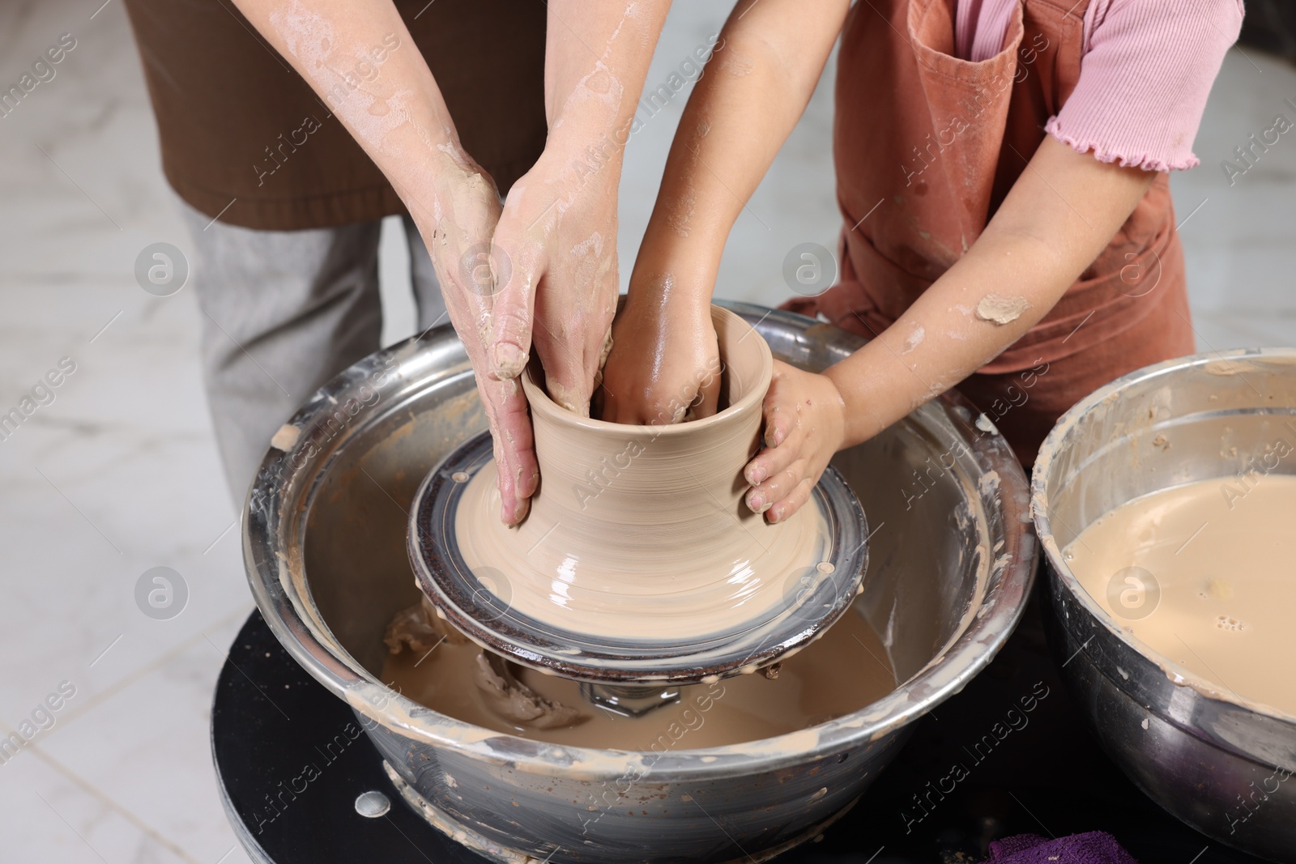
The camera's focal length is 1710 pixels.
Guess how far point 1205,515 is from the lens. Round it.
I'd estimate 42 inches.
Find the distance between the dark pottery wheel disc at 628,653 and the camera. Round it.
Maybe 36 inches.
What's the z-distance of point 686,338 from the camera? Round it.
Depth: 38 inches.
Give the depth of point 836,508 relative to the camera. Round it.
41 inches or so.
